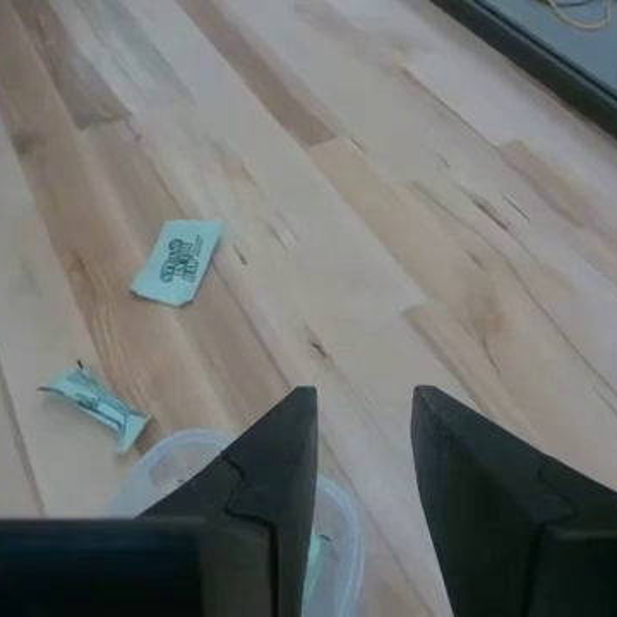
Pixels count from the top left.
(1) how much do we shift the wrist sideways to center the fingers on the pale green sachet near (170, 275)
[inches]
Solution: 3.6 in left
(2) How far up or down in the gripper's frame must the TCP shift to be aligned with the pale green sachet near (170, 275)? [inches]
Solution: 1.4 in down
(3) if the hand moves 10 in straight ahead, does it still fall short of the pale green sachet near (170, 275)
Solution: No
